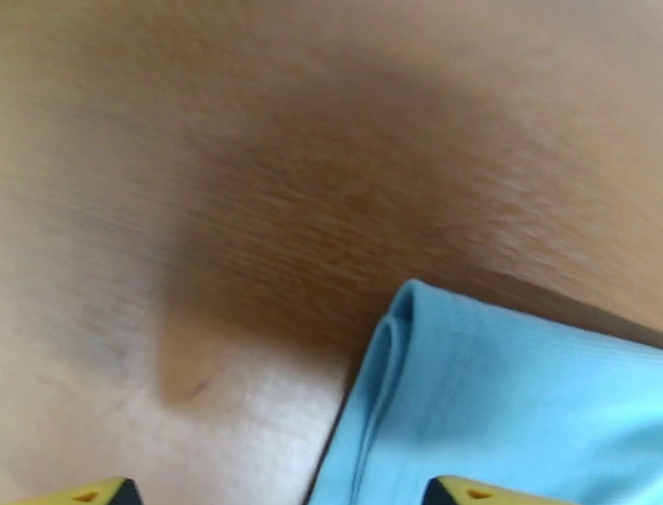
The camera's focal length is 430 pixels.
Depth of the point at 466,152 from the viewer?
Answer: Roughly 0.101m.
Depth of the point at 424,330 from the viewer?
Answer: Roughly 0.106m.
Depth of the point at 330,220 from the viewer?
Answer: Roughly 0.103m.
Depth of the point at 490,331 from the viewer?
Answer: Roughly 0.108m.
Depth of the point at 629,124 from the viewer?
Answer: Roughly 0.100m.
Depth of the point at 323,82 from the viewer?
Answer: Roughly 0.098m.
